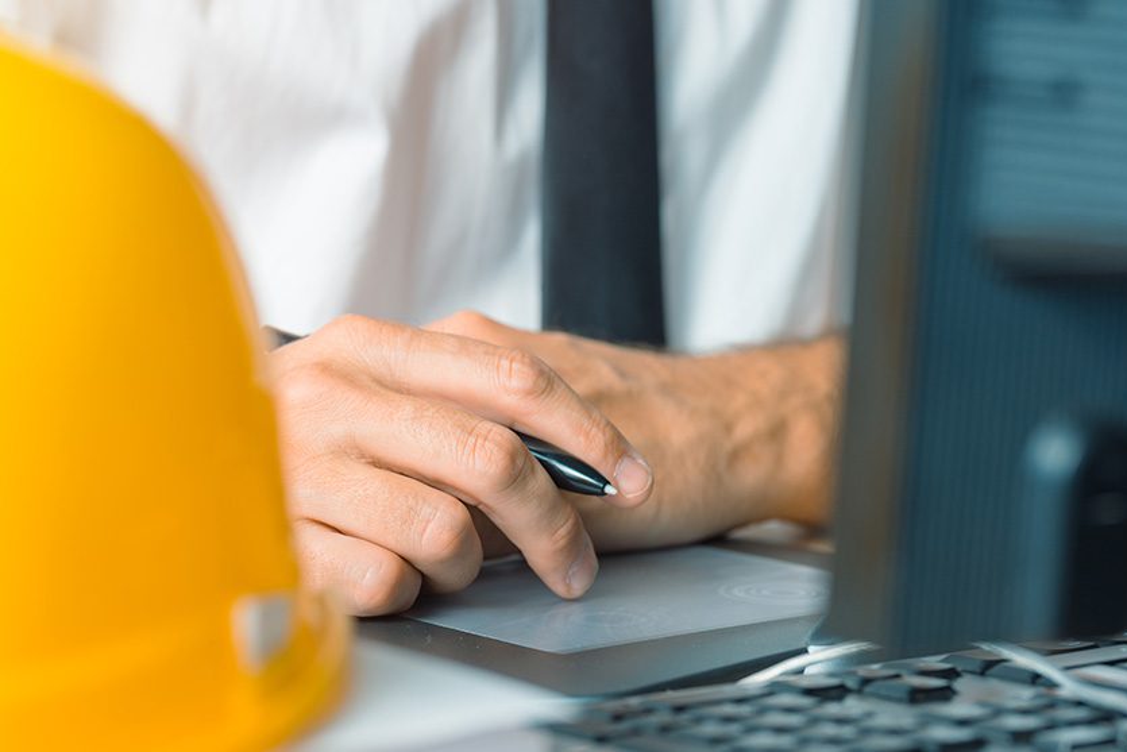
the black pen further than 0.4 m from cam Yes.
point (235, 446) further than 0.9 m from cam No.
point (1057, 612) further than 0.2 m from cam Yes.
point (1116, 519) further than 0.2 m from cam Yes.
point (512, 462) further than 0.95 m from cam No.
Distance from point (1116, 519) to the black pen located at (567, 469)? Approximately 0.220 m.
